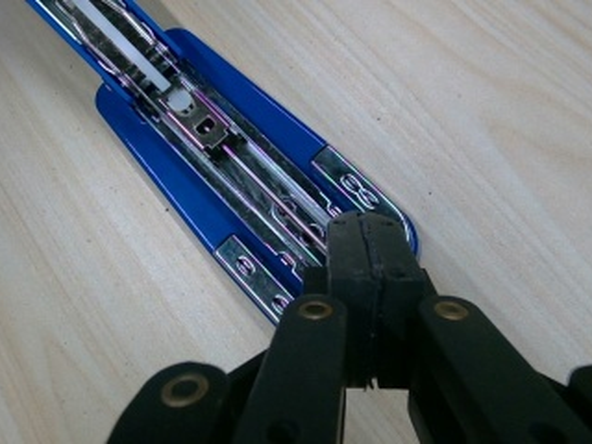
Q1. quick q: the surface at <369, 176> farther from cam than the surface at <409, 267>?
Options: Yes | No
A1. Yes

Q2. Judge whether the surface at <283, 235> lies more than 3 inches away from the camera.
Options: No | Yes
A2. Yes

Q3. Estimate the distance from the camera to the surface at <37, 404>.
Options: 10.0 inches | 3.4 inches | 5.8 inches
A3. 5.8 inches

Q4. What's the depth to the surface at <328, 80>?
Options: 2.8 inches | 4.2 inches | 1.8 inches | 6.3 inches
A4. 6.3 inches

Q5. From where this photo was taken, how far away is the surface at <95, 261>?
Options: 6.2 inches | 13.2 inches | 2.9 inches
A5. 6.2 inches

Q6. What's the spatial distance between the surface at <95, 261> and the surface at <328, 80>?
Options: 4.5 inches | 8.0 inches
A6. 4.5 inches

